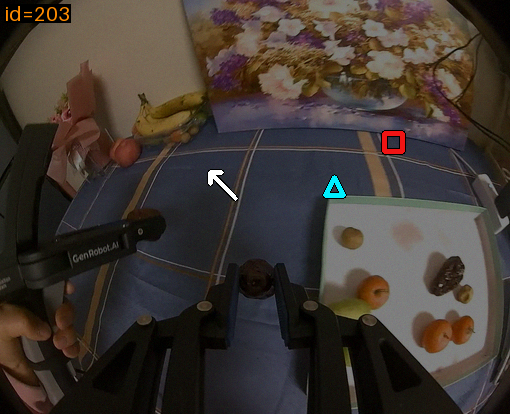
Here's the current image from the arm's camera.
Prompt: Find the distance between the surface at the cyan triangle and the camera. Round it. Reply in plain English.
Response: It's roughly 26 centimeters from the lens.

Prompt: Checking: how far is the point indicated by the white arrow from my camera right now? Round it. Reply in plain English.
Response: Roughly 33 centimeters.

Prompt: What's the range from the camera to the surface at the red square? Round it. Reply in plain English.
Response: The camera is 28 centimeters from the surface at the red square.

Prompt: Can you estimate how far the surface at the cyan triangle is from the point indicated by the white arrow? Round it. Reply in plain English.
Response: That's roughly 20 centimeters.

